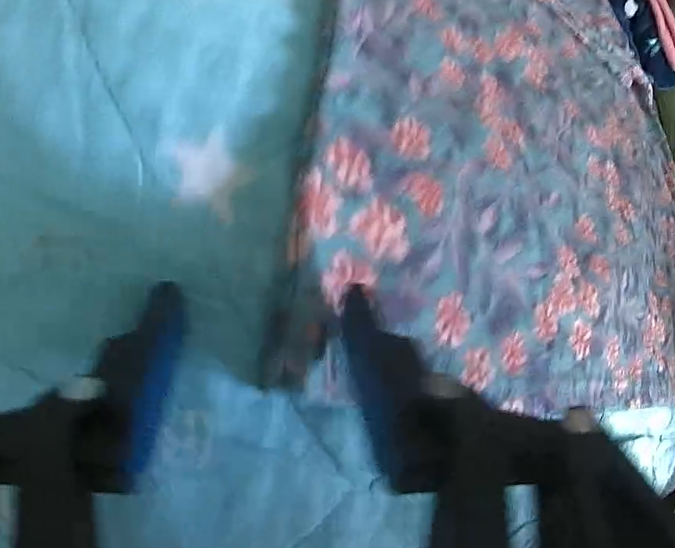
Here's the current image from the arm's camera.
From where the camera sits, does point 42,335 lie nearer than point 582,69?

Yes

From where the camera sits, does point 415,37 lie nearer than point 232,141?

No

From where the camera sits, does point 560,232 lie nearer than point 4,392?

No

Please tell me the depth of point 156,362 as seen from the camera. No need to be exact.

Seen from the camera, point 156,362 lies at a depth of 9 cm.

How far is point 42,335 located from point 582,69? No need to be exact.

The estimated distance from point 582,69 to point 42,335 is 41 cm.

How distant is point 560,232 from point 415,37? No need to be exact.

The segment joining point 415,37 and point 560,232 has a length of 12 cm.

